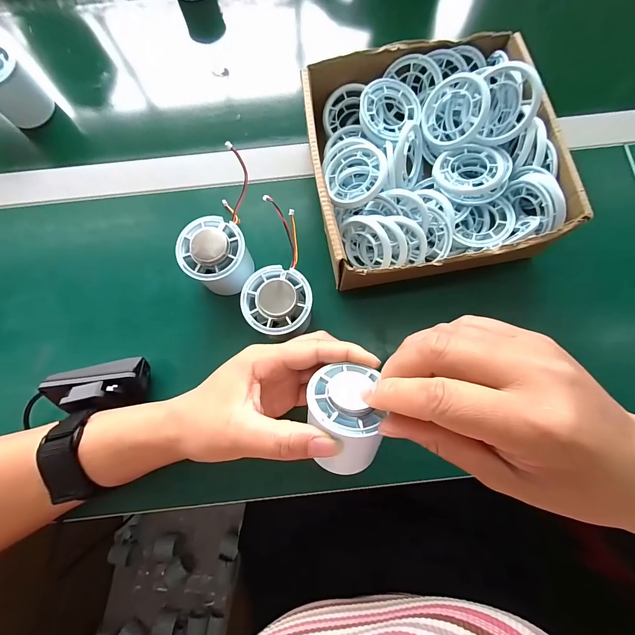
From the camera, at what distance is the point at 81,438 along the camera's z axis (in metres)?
0.21

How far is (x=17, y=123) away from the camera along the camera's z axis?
1.118 ft

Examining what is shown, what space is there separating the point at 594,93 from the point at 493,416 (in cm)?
92.7

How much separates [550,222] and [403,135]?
13.5cm

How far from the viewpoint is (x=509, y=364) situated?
0.14 m

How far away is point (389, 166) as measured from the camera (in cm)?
26.4

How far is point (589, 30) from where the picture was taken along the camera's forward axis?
0.64 m

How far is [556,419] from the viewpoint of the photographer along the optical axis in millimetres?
122

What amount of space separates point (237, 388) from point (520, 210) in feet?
0.94

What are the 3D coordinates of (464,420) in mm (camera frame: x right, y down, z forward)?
(61, 43, 133)

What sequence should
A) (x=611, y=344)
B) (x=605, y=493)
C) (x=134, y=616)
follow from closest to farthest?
(x=605, y=493) → (x=611, y=344) → (x=134, y=616)

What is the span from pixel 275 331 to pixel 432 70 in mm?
278

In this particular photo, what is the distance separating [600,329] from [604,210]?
0.13 meters

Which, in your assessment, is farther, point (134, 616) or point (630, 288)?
point (134, 616)

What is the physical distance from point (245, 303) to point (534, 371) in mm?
191

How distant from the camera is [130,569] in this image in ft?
2.80

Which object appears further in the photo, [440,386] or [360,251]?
[360,251]

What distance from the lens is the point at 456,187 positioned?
28.0 cm

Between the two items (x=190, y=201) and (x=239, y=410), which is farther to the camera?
(x=190, y=201)

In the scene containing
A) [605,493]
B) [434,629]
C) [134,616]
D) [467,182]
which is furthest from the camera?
[134,616]

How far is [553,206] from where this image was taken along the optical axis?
0.25 metres

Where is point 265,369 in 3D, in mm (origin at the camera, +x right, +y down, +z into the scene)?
(-34, 35, 212)

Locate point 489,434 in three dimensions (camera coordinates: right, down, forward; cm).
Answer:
(7.0, 4.8, 13.0)
